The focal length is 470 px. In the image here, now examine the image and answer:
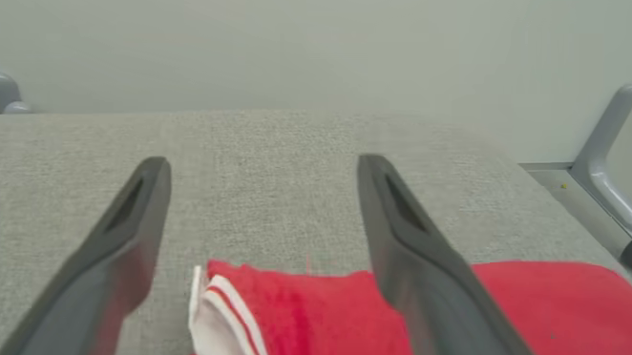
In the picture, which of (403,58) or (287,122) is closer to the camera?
(287,122)

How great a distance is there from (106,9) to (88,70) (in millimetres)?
88

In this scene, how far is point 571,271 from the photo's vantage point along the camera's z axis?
0.220m

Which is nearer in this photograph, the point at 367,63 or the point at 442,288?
the point at 442,288

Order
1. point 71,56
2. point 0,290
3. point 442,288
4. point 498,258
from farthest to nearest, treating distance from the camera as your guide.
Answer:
1. point 71,56
2. point 498,258
3. point 0,290
4. point 442,288

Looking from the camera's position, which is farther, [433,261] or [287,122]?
[287,122]

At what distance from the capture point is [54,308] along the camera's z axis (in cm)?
6.8

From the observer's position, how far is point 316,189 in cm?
27.0

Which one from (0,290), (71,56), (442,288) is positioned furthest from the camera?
(71,56)

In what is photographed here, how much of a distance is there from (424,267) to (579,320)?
14.7cm

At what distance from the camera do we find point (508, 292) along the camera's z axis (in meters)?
0.202

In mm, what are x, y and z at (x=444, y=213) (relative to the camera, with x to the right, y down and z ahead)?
(69, 19, 275)

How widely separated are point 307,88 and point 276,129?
0.322m

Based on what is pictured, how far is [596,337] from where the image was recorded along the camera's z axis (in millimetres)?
197

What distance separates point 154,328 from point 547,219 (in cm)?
21.8

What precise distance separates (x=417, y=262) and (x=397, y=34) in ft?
1.797

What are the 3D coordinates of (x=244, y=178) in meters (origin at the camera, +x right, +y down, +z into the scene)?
(-0.041, 0.001, 0.266)

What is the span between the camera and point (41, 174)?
0.767 ft

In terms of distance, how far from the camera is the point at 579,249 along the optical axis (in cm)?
27.2

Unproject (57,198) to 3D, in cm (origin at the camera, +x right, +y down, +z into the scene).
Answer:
(-13.1, 1.1, 22.4)

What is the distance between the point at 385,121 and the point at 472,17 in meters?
0.337

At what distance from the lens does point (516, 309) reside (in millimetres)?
197

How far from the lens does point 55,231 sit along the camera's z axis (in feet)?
0.683
